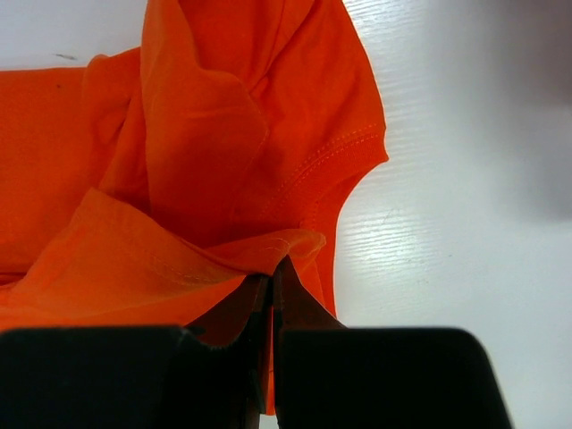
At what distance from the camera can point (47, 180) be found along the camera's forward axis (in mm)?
208

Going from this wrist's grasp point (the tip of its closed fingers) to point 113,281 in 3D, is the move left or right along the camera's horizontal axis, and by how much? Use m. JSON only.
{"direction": "left", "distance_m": 0.080}

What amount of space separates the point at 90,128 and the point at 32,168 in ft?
0.146

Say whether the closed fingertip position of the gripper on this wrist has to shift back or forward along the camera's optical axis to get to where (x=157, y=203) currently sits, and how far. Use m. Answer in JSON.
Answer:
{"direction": "forward", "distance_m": 0.042}

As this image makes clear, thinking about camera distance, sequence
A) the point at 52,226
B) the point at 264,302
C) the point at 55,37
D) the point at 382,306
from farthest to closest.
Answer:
1. the point at 382,306
2. the point at 52,226
3. the point at 55,37
4. the point at 264,302

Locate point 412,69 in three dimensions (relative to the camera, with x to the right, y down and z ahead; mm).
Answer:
(75, -89, 211)

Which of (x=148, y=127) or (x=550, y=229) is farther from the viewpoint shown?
(x=550, y=229)

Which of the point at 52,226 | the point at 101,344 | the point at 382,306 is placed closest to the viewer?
the point at 101,344

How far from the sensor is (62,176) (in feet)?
0.684

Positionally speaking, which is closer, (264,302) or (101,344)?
(101,344)

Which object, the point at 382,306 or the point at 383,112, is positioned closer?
the point at 383,112

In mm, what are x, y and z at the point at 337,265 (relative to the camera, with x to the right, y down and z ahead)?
(35, 34, 250)

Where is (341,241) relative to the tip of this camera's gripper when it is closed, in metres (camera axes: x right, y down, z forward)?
(0.042, -0.002, 0.095)

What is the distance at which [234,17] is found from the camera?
0.605 ft

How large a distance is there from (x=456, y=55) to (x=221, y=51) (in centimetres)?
13.9

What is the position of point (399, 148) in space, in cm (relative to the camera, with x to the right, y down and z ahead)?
(7.2, -4.4, 22.6)

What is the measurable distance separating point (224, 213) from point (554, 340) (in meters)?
0.285

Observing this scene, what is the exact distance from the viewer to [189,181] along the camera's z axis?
18.7 cm

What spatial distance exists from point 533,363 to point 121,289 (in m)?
0.322

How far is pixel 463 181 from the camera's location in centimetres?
23.6

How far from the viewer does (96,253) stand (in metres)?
0.174

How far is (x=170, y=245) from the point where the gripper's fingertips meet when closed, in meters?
0.053

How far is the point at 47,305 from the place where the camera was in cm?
18.5

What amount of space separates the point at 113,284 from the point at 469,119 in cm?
22.8

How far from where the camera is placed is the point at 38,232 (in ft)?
0.705

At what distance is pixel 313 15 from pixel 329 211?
0.113 metres

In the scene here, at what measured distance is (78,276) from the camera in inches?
6.95
